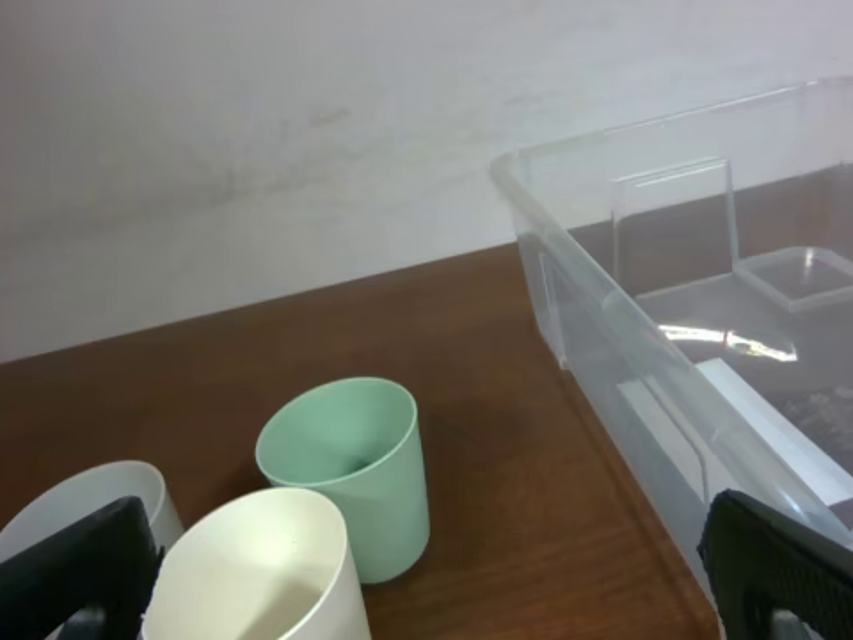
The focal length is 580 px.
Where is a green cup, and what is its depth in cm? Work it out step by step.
Location: (340, 443)
Edge pixels: (300, 395), (428, 533)
Apparent size = √((428 - 300)² + (533 - 395)²) = 188 px
Physical size ≈ 9.8 cm
Distance from the camera = focal length × physical size / apparent size = 580 × 9.8 / 188 = 30.2 cm
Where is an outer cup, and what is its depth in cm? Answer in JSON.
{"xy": [258, 578], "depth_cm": 25.5}
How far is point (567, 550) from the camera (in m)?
0.290
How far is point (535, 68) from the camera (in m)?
0.557
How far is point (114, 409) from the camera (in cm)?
50.3
